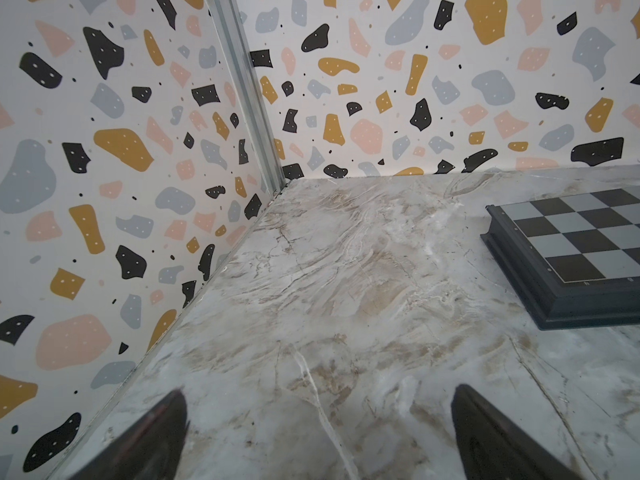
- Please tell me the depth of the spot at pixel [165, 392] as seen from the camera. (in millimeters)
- 240 mm
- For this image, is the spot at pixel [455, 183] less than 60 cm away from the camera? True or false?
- true
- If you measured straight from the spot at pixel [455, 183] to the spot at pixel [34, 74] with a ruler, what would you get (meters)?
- 0.495 m
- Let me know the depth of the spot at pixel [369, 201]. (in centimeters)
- 42.3 cm
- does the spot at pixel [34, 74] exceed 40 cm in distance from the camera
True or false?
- false
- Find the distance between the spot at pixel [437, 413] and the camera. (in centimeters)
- 18.6 cm
